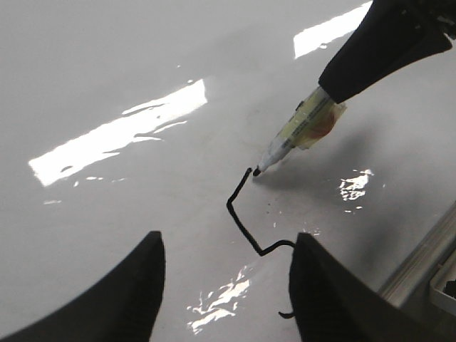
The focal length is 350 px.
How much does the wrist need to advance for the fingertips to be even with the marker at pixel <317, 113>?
133 mm.
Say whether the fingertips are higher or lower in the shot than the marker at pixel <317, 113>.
Lower.
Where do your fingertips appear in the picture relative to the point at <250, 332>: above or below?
Above.
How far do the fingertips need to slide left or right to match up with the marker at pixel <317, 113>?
62 mm right.
